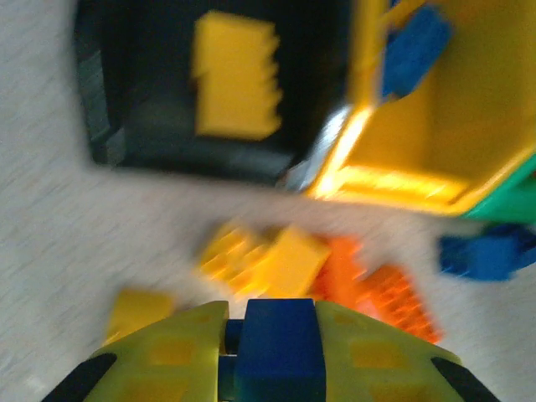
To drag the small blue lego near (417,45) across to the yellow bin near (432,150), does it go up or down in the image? Down.
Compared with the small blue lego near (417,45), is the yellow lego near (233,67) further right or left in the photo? Left.
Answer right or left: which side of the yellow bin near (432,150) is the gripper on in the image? Left.
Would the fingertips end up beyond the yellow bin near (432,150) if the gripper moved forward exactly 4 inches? No.
